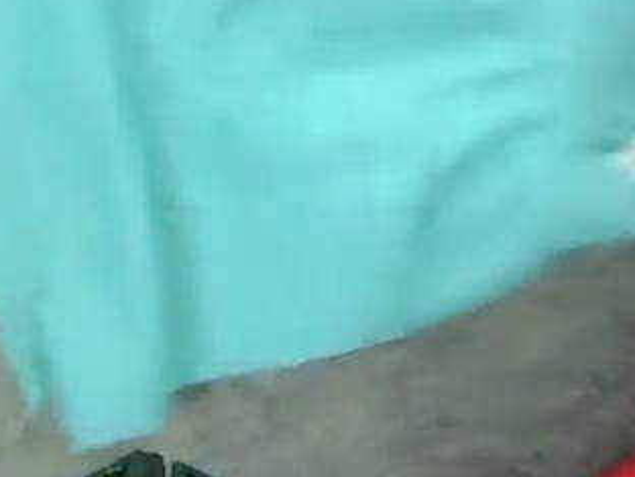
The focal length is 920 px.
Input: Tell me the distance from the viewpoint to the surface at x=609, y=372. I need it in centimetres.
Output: 26.5 centimetres
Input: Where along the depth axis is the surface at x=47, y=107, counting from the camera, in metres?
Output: 0.216 metres
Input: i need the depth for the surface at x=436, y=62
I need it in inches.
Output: 9.2 inches
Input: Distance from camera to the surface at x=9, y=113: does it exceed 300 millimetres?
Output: no
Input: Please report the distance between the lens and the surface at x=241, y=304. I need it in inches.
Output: 9.4 inches
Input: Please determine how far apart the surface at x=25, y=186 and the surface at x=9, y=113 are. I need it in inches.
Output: 0.7 inches
